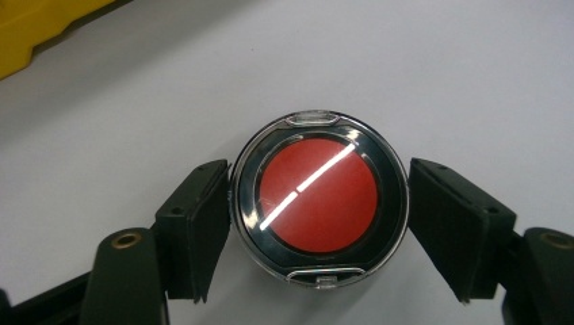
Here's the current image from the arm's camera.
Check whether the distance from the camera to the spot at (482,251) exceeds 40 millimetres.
yes
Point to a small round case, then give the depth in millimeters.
(320,201), 85 millimetres
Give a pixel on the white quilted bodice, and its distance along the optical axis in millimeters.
I can't spot any white quilted bodice.
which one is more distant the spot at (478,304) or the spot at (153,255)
the spot at (478,304)
